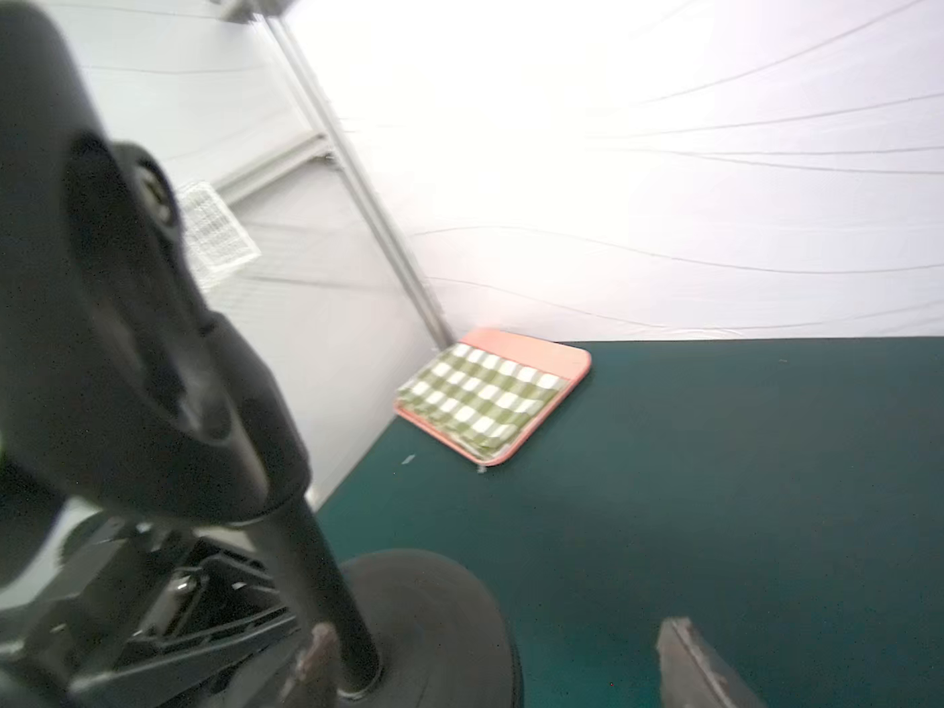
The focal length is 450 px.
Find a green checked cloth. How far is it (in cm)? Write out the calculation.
Pixel: (476, 395)
Endpoints: (449, 437), (503, 357)
Size in pixels = sqrt((503 - 449)^2 + (437 - 357)^2) = 97 px
Physical size: about 15.3 cm
Depth = focal length * physical size / size in pixels = 450 * 15.3 / 97 = 71.0 cm
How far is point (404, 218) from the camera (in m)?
0.772
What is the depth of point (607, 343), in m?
0.668
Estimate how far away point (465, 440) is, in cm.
61.6
